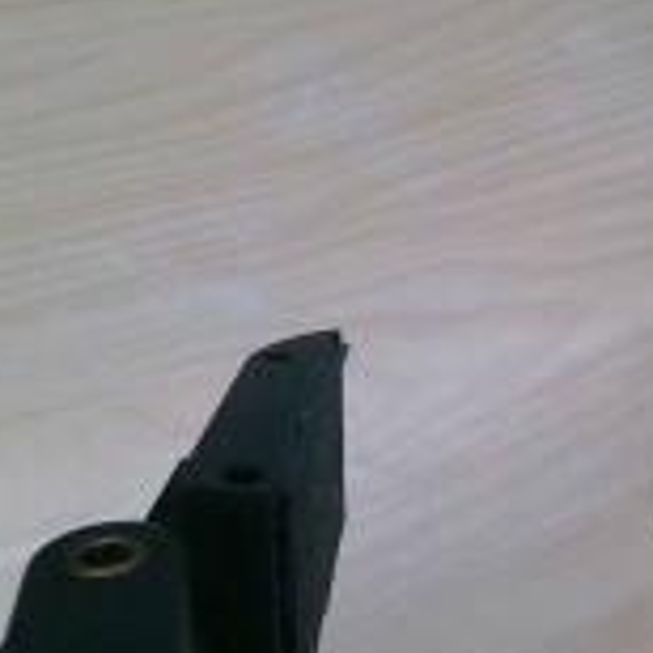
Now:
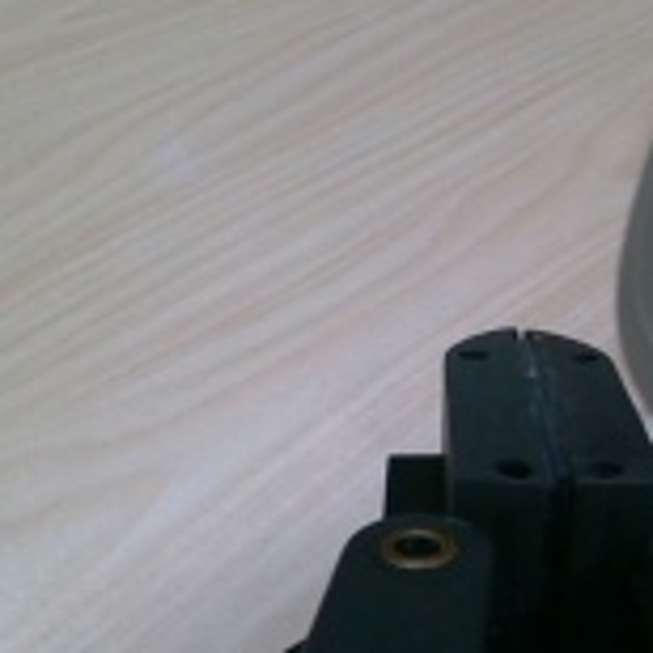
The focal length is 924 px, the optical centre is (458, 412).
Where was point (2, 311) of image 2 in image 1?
[435, 133]
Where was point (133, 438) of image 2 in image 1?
[556, 271]
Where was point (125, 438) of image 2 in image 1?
[548, 269]
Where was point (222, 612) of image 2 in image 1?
[641, 444]
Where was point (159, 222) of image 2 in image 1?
[576, 90]
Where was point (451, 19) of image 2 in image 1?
out of view
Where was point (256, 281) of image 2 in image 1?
out of view
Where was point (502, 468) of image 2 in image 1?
on the gripper
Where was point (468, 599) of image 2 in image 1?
on the gripper
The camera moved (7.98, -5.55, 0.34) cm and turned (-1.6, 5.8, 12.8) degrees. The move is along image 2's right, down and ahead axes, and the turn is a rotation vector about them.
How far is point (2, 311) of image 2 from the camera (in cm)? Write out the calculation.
Match in image 1: (435, 133)
Lens distortion: small
With the camera's turn undone = (435, 133) rotated by (1.6, -5.8, -12.8) degrees = (275, 124)
Shift in x = 275 − 2 = 273 px
Pixels from centre = 275 − 458 = -183 px
Depth = (focal length × move right − pixels from centre × move ahead) / shift = (924 × 7.98 − (-183) × 0.34) / 273 = (7373.52 − (-62.22)) / 273 = 7435.74 / 273 = 27.2 cm
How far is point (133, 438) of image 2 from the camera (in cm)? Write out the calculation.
Match in image 1: (556, 271)
Lens distortion: small
With the camera's turn undone = (556, 271) rotated by (1.6, -5.8, -12.8) degrees = (427, 237)
Shift in x = 427 − 133 = 294 px
Pixels from centre = 427 − 458 = -31 px
Depth = (focal length × move right − pixels from centre × move ahead) / shift = (924 × 7.98 − (-31) × 0.34) / 294 = (7373.52 − (-10.54)) / 294 = 7384.06 / 294 = 25.1 cm
